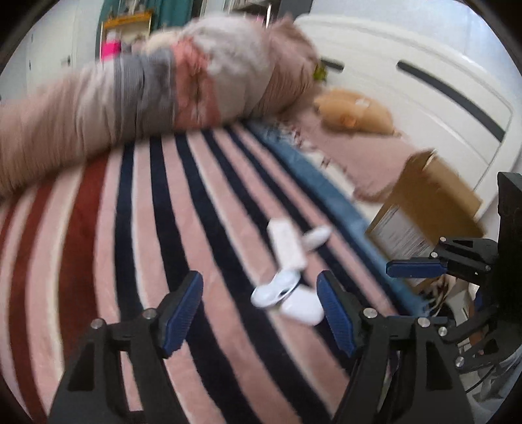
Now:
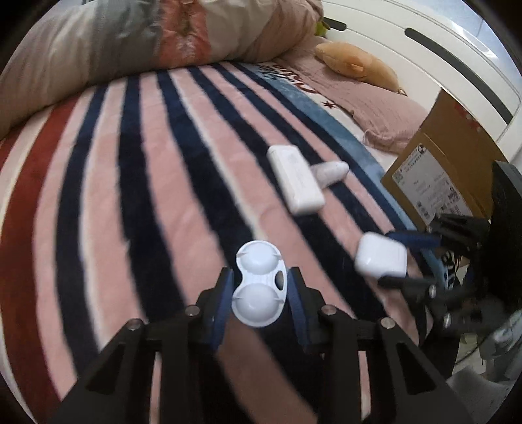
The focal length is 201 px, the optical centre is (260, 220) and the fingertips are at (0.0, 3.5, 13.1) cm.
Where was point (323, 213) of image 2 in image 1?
[306, 272]
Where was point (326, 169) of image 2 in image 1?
[311, 236]
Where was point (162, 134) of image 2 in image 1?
[188, 211]
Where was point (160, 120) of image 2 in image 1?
[185, 196]
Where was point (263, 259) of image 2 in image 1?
[265, 302]
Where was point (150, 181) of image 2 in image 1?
[183, 251]
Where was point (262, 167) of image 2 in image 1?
[263, 238]
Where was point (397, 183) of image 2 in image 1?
[376, 236]
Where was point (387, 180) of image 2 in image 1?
[369, 233]
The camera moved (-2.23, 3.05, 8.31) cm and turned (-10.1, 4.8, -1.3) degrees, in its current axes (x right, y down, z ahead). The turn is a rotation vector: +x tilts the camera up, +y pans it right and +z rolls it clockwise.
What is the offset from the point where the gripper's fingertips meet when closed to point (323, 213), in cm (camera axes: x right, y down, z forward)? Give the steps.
Match in image 1: (306, 272)
Lens distortion: small
With the camera's turn undone = (306, 272) rotated by (10.1, -4.8, 1.3) degrees = (287, 236)
Shift in x = 287 − 323 = -36 px
Pixels from centre = 287 − 260 = 27 px
Depth = (focal length × move right − pixels from centre × move ahead) / shift = (201 × (-2.23) − 27 × 8.31) / (-36) = (-448.23 − 224.37) / (-36) = -672.6 / (-36) = 18.7 cm
Right of the camera ≈ 6.1 cm
Down from the camera ≈ -0.7 cm
Offset = (right, down, depth) − fingertips = (6.1, -0.7, 18.7) − (0.0, 3.5, 13.1) = (6.1, -4.2, 5.6) cm
Between the fingers? no
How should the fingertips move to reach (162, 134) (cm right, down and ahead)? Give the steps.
Match in image 1: (188, 211)
Lens distortion: too large to triangulate
Depth ≈ 19.4 cm
Right of the camera ≈ -11.2 cm
Down from the camera ≈ -9.8 cm
Offset = (right, down, depth) − fingertips = (-11.2, -9.8, 19.4) − (0.0, 3.5, 13.1) = (-11.2, -13.3, 6.3) cm
Between the fingers? no
